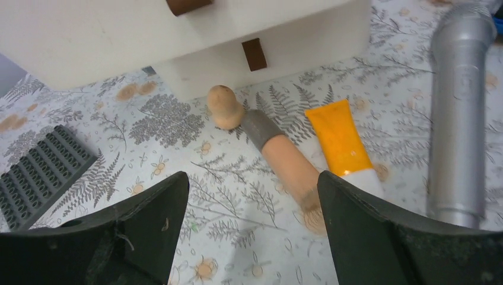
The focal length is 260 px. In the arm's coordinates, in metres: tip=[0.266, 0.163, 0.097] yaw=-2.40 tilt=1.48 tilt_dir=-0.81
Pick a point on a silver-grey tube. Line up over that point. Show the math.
Silver-grey tube: at (465, 32)
Where the gripper would land: (287, 226)
Error right in the image ≈ 0.183 m
Error up in the image ≈ 0.143 m
Image right, in the arm's axes = (cos(yaw), sin(yaw)) = (cos(-2.40), sin(-2.40)) = (-0.737, -0.675)
Image up, in the arm's axes = (-sin(yaw), cos(yaw)) = (0.675, -0.737)
Move = error right × image right + error up × image up = 0.183 × (-0.737, -0.675) + 0.143 × (0.675, -0.737) = (-0.038, -0.229) m
Target = tip + move = (0.266, 0.163) + (-0.038, -0.229) = (0.228, -0.066) m
Distance to move = √((-0.038)² + (-0.229)²) = 0.232 m
Lined up to begin with (within 0.02 m)? 0.232 ≥ 0.02, so no
